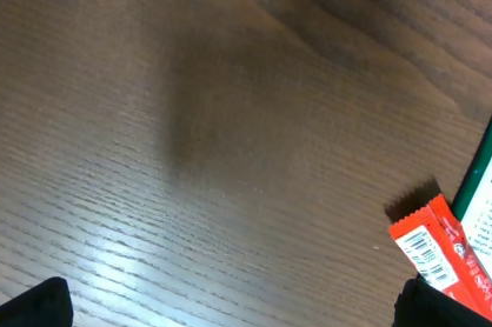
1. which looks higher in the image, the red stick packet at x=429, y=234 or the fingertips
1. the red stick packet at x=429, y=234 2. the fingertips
1
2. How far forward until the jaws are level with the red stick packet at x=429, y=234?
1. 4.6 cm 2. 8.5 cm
2
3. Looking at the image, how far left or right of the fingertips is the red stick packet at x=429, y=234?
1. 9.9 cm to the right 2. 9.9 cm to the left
1
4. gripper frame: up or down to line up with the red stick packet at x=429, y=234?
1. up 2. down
2
